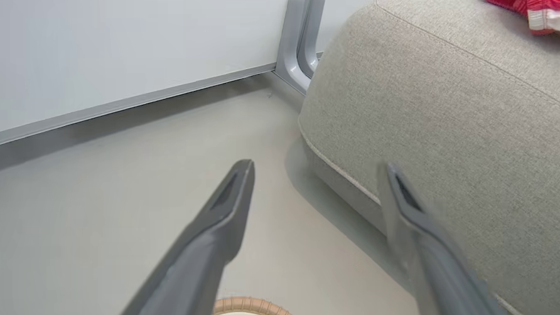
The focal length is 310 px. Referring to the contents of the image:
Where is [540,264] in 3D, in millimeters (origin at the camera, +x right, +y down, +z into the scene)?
(267, 111, 286)

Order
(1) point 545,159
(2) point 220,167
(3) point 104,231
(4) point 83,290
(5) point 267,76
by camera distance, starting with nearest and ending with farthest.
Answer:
(1) point 545,159 < (4) point 83,290 < (3) point 104,231 < (2) point 220,167 < (5) point 267,76

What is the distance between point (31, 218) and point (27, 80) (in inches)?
7.07

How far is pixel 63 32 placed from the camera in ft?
1.275

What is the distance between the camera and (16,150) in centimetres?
49.2

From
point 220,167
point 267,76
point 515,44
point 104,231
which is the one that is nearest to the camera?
point 515,44

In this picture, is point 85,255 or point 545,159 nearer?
point 545,159

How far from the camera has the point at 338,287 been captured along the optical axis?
435 millimetres

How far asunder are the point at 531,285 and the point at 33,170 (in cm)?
66.6

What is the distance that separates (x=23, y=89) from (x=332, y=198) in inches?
18.57

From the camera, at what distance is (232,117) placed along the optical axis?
25.72 inches

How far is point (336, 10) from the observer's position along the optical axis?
2.406ft

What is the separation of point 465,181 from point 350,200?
0.186 metres

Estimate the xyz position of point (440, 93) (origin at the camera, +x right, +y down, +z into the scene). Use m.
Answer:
(0.169, -0.068, 0.307)

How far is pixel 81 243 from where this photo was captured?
16.28 inches

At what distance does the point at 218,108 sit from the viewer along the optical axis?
66.5cm

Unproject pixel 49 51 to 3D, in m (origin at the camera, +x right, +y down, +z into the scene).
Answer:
(-0.284, -0.132, 0.393)

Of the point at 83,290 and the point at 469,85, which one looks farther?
the point at 83,290

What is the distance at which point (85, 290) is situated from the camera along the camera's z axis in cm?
37.6

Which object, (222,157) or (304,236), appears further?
(222,157)

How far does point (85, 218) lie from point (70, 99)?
0.169m

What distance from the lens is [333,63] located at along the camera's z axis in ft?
1.299

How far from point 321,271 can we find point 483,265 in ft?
0.693
